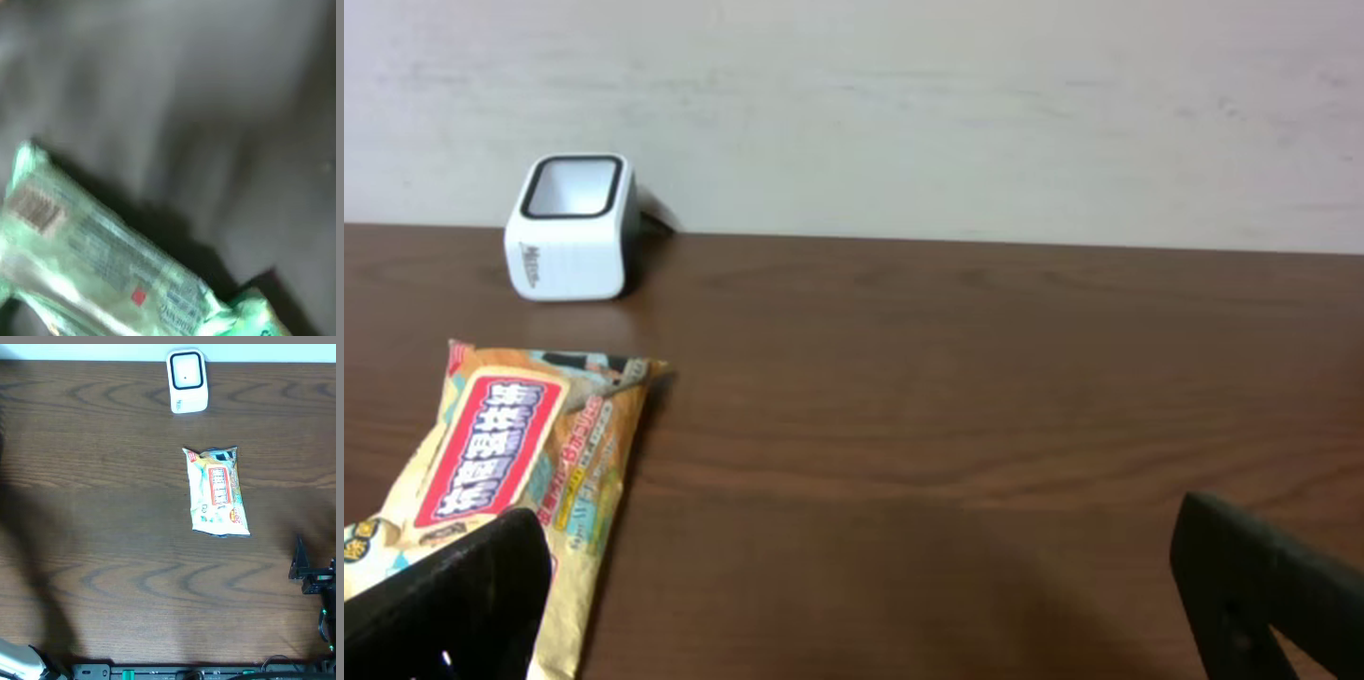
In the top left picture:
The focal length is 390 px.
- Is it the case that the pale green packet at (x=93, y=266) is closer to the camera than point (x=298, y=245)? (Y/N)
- Y
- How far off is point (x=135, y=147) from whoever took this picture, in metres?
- 0.185 metres
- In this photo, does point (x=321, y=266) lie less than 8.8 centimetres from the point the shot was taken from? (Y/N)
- N
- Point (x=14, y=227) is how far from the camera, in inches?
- 6.2 inches
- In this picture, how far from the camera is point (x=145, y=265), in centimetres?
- 16.3 centimetres
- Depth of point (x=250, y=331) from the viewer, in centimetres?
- 16.4 centimetres
